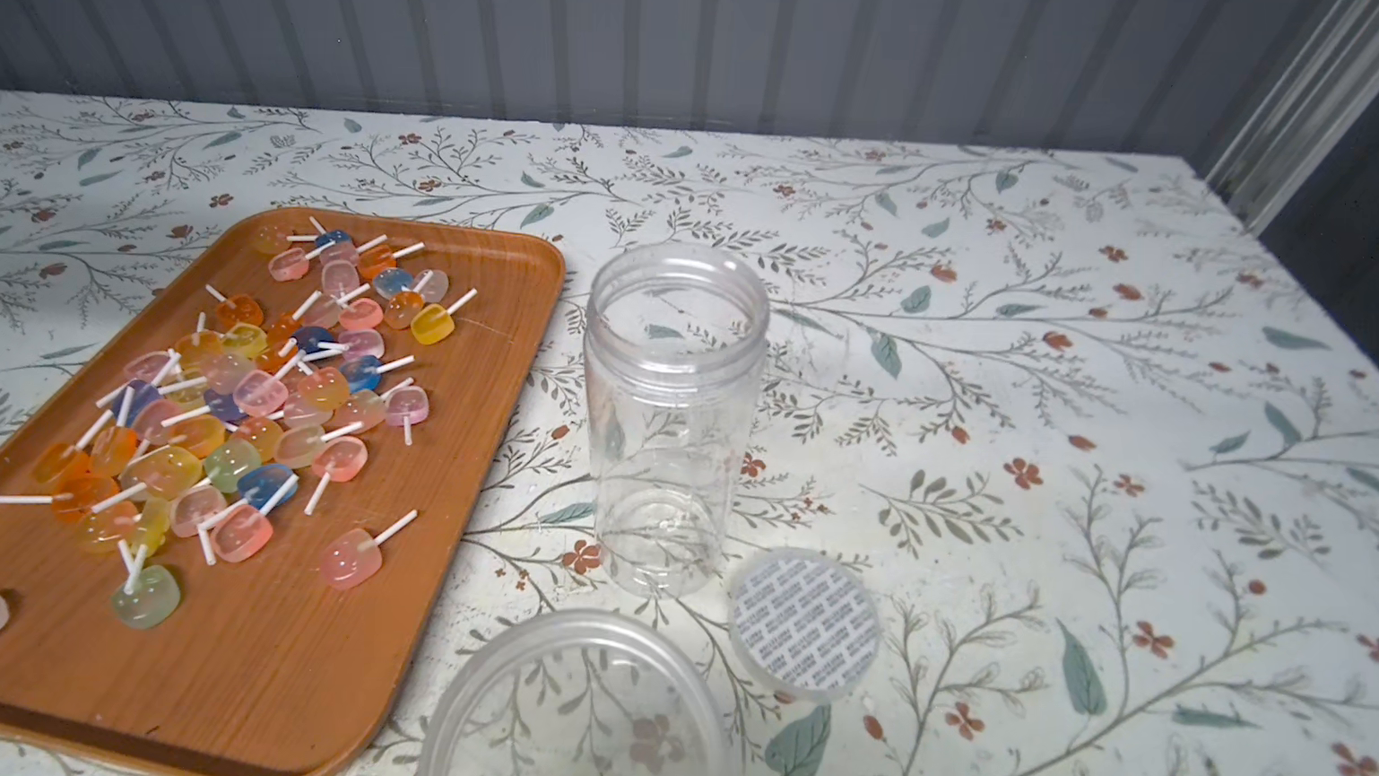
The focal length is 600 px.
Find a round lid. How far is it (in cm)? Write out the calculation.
Pixel: (806, 621)
Opposite edges: (805, 549), (805, 701)
Apparent size = 701 - 549 = 152 px
True size ≈ 5.7 cm
Distance from the camera = focal length · true size / apparent size = 600 · 5.7 / 152 = 22.5 cm
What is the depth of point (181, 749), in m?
0.206
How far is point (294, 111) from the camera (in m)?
0.506
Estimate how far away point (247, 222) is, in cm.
38.3
